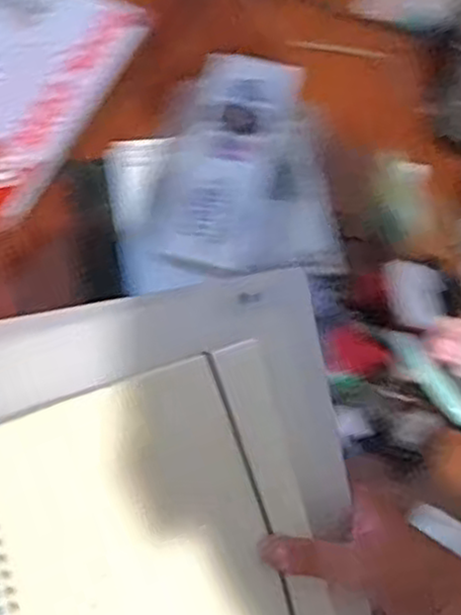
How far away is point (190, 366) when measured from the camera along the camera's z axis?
0.432m

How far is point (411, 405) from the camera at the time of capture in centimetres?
79.2

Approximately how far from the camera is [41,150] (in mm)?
889

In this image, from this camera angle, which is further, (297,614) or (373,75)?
(373,75)

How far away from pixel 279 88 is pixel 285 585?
0.475 metres

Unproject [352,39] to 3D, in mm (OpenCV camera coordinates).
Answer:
(147, -326, 940)

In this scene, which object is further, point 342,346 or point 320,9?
point 320,9

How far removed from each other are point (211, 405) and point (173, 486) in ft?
0.160

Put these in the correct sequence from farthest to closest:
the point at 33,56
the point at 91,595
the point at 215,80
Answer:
the point at 33,56 > the point at 215,80 > the point at 91,595

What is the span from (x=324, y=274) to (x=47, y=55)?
1.467ft

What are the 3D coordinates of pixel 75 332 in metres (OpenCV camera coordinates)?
(-0.083, 0.013, 0.407)

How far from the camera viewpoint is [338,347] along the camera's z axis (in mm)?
823

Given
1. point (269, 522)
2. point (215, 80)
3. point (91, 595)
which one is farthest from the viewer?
point (215, 80)

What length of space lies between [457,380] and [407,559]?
0.350 meters

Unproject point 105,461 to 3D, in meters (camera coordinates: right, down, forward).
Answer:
(-0.067, 0.082, 0.409)

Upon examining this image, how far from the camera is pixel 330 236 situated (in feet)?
2.645

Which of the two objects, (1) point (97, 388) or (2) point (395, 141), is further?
(2) point (395, 141)

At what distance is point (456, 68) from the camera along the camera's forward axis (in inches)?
35.72

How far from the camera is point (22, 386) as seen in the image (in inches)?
15.33

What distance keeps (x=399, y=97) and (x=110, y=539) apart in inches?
27.44

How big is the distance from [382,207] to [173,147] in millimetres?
225

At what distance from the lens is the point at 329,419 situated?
0.464 m

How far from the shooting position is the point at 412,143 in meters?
0.925
